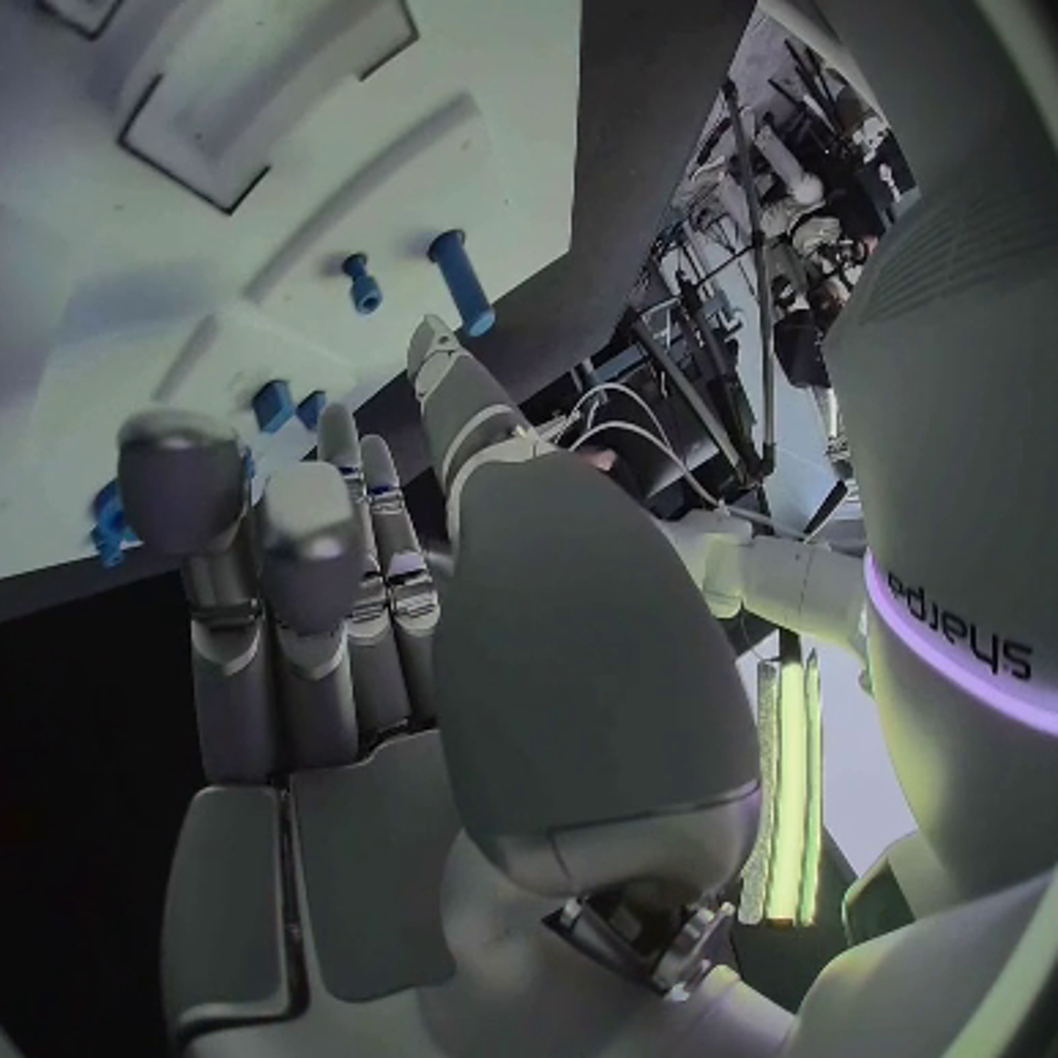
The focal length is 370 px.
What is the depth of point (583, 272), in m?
0.314
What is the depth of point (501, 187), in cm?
16.0
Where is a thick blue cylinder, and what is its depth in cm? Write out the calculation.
Pixel: (446, 252)
Edge pixels: (443, 237), (480, 331)
Size in the image = sqrt((480 - 443)**2 + (331 - 237)**2) = 101 px
Actual size ~ 4.5 cm
Distance = focal length * actual size / size in the image = 370 * 4.5 / 101 = 16.5 cm
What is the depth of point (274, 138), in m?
0.070
